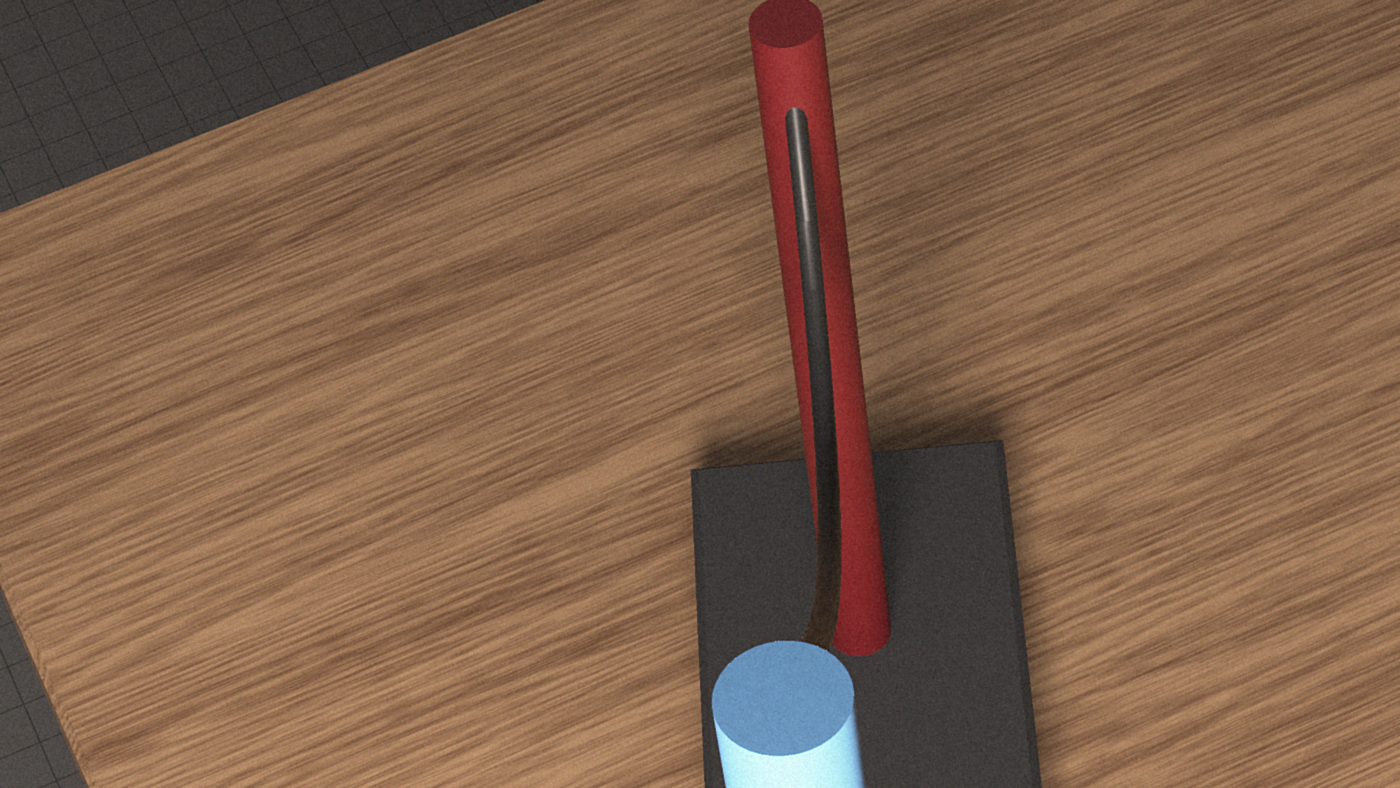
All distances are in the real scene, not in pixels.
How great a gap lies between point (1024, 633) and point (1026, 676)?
12 mm

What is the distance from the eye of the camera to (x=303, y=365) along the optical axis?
3.109ft

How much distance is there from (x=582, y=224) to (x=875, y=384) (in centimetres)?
9.0

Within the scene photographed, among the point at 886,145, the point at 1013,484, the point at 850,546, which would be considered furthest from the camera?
the point at 886,145

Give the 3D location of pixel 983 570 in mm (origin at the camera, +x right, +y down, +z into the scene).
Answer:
(62, 38, 868)

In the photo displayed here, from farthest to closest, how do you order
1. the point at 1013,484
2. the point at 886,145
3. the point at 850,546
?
the point at 886,145 > the point at 1013,484 > the point at 850,546

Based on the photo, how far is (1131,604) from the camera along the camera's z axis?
87.6 cm

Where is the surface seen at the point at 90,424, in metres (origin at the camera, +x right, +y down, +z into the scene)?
(-0.144, 0.007, 0.942)

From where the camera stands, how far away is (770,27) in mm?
722

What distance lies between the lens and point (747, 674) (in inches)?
17.35

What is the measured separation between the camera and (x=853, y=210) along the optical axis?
37.86 inches

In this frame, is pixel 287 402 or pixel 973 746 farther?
pixel 287 402

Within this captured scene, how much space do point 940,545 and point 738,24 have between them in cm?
18.9

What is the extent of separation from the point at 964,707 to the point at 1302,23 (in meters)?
0.232

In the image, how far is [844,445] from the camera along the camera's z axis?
803mm

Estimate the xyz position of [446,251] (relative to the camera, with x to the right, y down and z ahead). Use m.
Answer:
(-0.061, -0.034, 0.967)

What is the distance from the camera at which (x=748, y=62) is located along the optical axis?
998mm

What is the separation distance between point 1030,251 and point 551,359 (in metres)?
0.116

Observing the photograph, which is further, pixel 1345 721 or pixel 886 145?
pixel 886 145

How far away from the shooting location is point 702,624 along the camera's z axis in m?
0.867

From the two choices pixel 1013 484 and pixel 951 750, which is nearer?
pixel 951 750

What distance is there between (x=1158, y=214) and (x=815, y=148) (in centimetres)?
22.9

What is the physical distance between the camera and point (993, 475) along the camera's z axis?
88.5 cm
